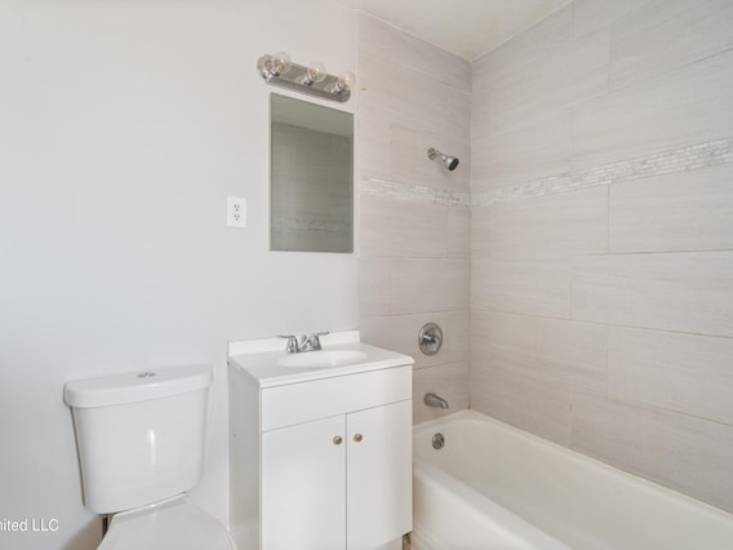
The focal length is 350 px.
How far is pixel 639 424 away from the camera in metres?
1.38

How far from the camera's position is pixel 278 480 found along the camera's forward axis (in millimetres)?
1060

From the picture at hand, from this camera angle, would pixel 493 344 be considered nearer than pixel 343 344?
No

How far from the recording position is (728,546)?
1.12 metres

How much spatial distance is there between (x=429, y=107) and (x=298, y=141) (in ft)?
2.60

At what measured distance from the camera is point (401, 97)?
1771 millimetres

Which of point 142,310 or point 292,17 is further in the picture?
point 292,17

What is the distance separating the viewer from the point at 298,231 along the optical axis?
59.0 inches

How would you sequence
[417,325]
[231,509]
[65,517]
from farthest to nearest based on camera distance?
1. [417,325]
2. [231,509]
3. [65,517]

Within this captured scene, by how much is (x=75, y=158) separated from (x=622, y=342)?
6.86 feet

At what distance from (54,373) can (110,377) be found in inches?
5.9

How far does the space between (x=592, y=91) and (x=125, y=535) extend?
90.3 inches

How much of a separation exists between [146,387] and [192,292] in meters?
0.36

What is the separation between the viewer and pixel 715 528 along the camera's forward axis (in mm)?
1157

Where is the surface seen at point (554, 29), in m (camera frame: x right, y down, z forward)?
(0.88, -1.15, 1.64)

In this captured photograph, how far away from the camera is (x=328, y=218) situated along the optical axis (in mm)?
1576

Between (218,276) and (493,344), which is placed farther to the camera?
(493,344)

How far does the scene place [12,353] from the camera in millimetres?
1001

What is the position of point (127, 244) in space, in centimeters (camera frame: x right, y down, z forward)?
(-81, -10, 116)

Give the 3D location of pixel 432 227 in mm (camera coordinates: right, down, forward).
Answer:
(359, -255, 1884)

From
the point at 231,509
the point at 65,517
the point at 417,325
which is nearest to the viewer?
the point at 65,517

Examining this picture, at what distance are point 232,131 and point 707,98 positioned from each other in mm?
1696

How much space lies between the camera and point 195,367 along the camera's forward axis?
122 cm
